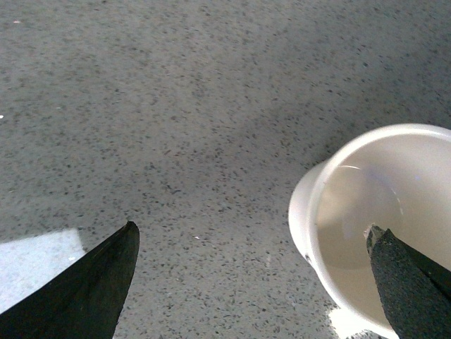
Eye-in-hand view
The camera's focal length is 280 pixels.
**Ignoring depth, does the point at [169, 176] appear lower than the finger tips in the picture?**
No.

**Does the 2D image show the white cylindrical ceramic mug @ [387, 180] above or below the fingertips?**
In the 2D image, the white cylindrical ceramic mug @ [387, 180] is above the fingertips.

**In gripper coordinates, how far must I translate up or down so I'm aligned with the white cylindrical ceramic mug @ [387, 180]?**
Move 3.4 cm down.

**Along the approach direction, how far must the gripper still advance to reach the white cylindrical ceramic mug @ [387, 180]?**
Close to 9.3 cm.

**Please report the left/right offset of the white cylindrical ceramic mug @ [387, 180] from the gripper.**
Best guess: 10.8 cm to the right.

